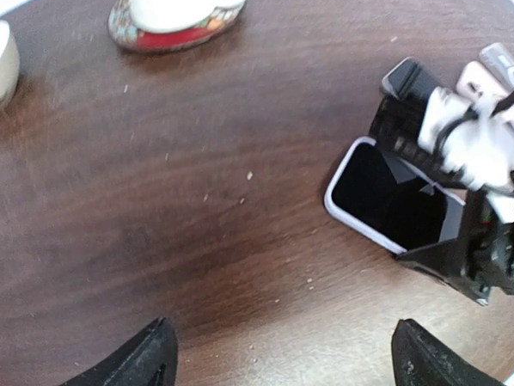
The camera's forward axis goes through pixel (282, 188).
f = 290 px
quick one: x, y, z of the white mug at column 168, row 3 from the camera in inches? axes x right, y down, z forward. (-4.3, -7.0, 8.8)
